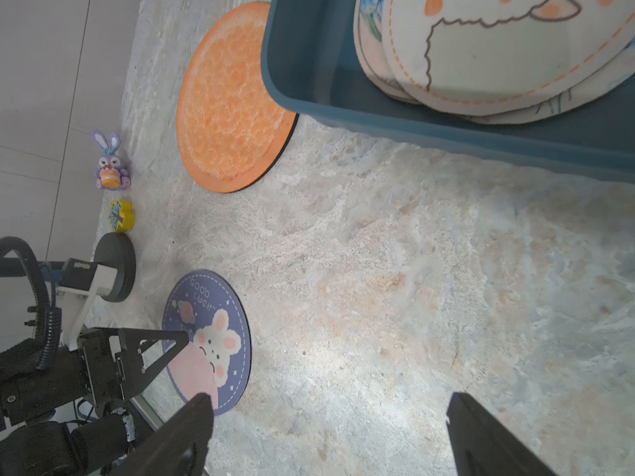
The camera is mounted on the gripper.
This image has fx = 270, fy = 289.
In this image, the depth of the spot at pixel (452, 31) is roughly 21 cm.
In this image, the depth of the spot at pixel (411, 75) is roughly 22 cm.
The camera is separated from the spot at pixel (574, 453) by 17 cm.
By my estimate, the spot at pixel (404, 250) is 24 cm from the camera.
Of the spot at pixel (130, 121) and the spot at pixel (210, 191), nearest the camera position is the spot at pixel (210, 191).
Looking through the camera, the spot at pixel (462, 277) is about 21 cm away.
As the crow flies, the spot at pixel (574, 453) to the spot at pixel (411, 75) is 29 cm.
